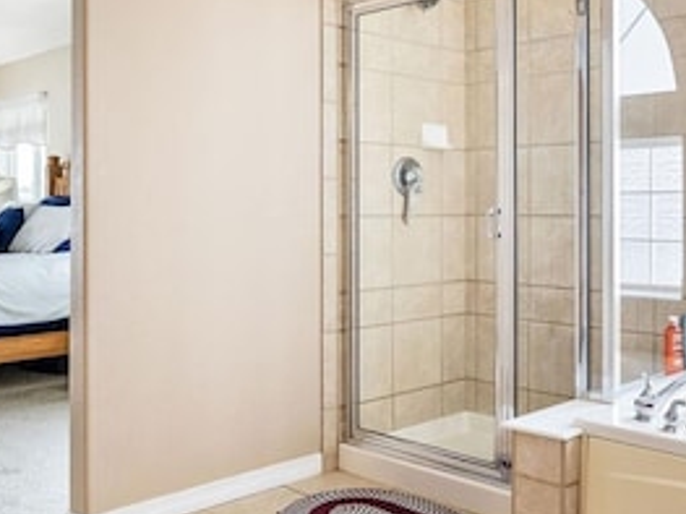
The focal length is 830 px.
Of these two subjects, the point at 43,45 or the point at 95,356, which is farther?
the point at 43,45

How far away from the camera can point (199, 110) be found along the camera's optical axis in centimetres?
321

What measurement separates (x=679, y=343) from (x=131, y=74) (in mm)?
2198

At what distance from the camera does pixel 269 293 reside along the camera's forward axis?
3461mm

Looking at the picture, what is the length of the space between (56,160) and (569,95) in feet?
17.9

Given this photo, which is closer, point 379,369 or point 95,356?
point 95,356

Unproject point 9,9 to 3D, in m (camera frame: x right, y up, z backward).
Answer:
(-2.27, 1.74, -6.07)

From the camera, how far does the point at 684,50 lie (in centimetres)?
295

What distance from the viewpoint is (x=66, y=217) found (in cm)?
606

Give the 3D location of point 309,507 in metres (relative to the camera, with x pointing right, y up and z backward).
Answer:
(-0.11, -0.94, -3.25)

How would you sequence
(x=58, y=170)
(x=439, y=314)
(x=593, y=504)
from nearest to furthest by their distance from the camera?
(x=593, y=504)
(x=439, y=314)
(x=58, y=170)

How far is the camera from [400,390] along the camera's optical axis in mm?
3631

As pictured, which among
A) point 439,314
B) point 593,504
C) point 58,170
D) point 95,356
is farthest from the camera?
point 58,170

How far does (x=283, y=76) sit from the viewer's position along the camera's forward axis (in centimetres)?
345

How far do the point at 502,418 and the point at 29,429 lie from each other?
2629mm

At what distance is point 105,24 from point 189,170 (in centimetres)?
58

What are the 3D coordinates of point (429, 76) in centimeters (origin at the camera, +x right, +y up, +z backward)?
(38, 77, -349)

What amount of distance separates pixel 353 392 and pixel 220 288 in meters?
0.80

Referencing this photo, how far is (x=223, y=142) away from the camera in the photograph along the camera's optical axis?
3.29 m

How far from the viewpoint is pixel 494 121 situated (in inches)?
126

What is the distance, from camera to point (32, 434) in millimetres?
4494

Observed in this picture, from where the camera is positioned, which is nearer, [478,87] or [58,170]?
[478,87]

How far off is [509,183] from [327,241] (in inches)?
34.8
